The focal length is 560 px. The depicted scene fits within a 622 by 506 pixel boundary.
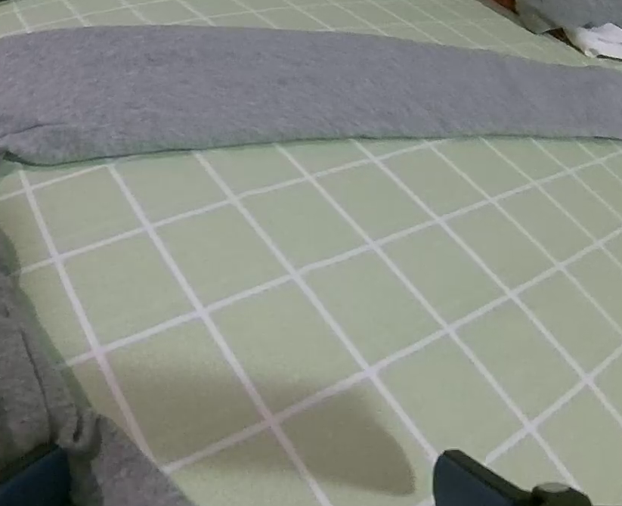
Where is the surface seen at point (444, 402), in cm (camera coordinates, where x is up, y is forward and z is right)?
(-4.8, 17.8, 4.5)

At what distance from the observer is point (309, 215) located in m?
0.230

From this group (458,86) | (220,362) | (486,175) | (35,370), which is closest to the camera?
(35,370)

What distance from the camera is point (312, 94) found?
29.6 cm

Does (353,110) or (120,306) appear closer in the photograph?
(120,306)

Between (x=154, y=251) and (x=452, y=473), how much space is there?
0.135m

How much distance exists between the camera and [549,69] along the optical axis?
40.5cm

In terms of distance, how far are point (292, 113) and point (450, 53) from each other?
16.4 cm

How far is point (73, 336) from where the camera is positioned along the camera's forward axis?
171 mm

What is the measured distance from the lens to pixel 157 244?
206 millimetres

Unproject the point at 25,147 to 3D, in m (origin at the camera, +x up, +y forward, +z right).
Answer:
(0.049, 0.223, -0.124)

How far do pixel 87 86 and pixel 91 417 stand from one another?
0.608 feet

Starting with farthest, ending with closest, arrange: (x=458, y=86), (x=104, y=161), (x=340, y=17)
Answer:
(x=340, y=17), (x=458, y=86), (x=104, y=161)

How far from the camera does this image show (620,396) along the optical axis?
0.192 meters

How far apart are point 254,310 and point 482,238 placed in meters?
0.110

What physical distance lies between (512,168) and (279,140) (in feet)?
0.406

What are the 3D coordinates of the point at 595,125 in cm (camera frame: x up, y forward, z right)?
(9.1, 34.7, 19.6)

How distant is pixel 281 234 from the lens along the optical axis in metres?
0.219

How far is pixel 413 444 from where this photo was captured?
6.52 inches

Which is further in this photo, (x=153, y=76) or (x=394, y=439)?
(x=153, y=76)

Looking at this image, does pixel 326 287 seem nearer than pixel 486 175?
Yes

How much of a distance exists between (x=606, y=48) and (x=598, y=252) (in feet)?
1.084

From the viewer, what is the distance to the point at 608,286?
9.28 inches
